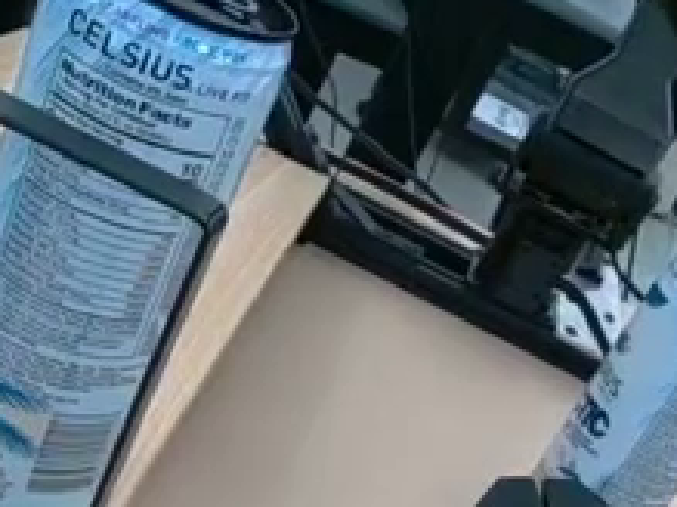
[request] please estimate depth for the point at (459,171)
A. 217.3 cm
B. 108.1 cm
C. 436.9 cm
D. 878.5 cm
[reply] B
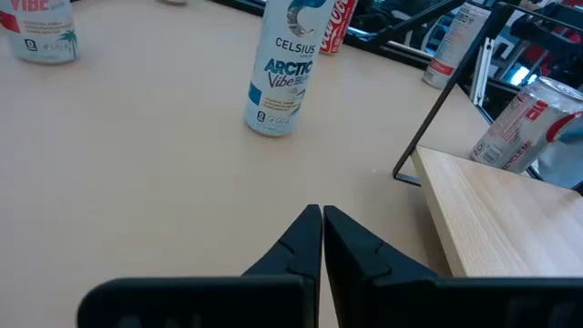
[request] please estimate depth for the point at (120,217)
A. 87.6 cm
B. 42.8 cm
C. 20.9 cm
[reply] C
